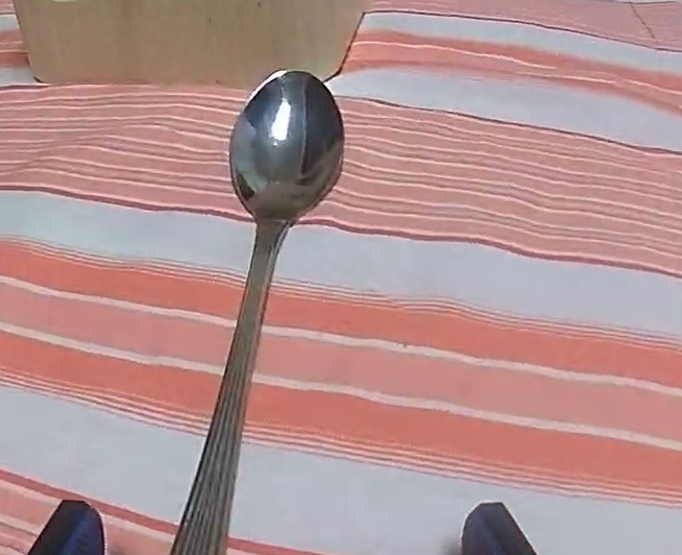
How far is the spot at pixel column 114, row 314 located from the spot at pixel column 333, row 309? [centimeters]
approx. 6.5 centimeters

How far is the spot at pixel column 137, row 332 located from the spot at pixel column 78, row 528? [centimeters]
approx. 8.8 centimeters

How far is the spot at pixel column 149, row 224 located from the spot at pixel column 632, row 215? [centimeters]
approx. 17.2 centimeters

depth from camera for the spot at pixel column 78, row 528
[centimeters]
approx. 9.5 centimeters

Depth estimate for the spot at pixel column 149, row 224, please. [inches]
approx. 8.3 inches

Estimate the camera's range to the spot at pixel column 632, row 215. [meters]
approx. 0.218 meters

